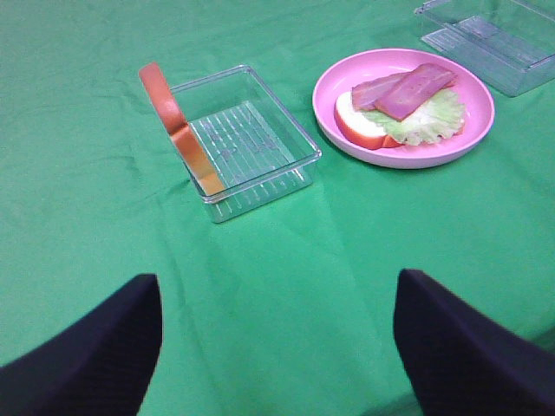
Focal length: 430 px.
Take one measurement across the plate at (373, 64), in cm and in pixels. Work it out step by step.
Physical span ≈ 20.6 cm
Edges: (314, 108), (493, 108)
Apparent span = 493 − 314 = 179 px
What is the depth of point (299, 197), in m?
0.463
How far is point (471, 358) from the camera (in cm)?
8.0
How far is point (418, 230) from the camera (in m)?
0.427
